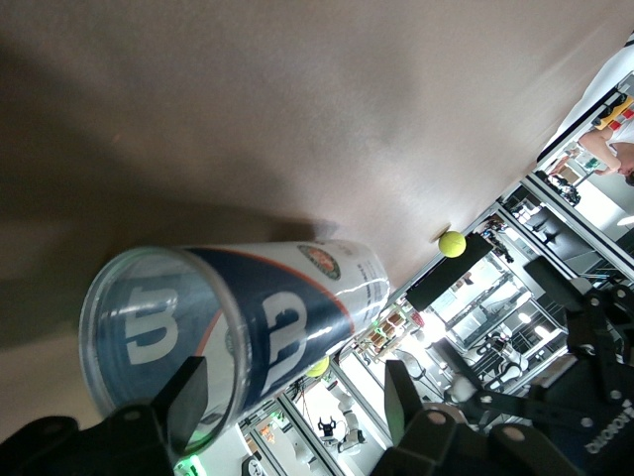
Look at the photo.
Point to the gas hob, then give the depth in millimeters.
Not visible

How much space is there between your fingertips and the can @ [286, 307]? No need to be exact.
45 mm

